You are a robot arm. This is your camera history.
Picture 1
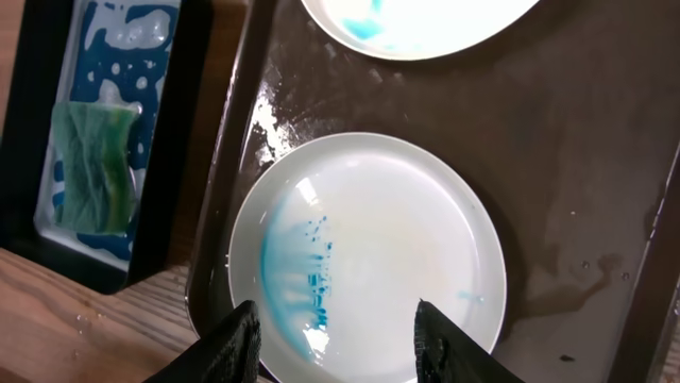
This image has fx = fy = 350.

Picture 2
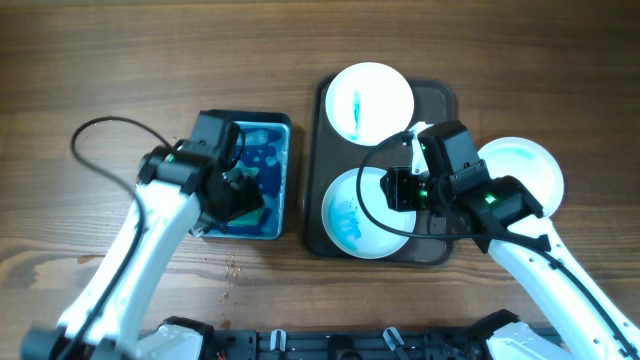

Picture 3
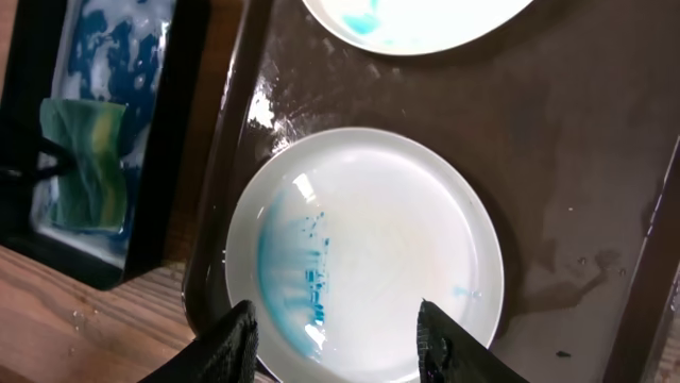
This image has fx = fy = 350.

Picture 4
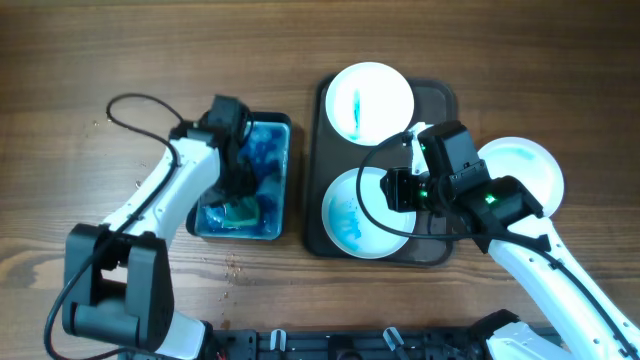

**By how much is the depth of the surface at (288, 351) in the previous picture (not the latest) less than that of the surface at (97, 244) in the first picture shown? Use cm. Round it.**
7

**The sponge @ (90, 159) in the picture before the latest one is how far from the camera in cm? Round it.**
29

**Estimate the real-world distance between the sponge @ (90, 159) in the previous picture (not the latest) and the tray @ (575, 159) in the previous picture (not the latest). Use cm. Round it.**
36

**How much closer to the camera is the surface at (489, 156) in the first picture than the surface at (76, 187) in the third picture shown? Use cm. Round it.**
8

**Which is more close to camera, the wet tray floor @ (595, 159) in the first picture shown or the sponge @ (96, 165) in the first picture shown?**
wet tray floor

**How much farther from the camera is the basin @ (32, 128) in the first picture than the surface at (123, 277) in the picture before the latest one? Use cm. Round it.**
7

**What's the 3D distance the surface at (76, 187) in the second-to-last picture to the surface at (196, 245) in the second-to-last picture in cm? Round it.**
12

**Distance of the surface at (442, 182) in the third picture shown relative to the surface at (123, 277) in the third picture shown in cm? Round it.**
24

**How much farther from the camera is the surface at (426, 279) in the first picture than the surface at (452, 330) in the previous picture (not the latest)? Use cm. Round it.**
15

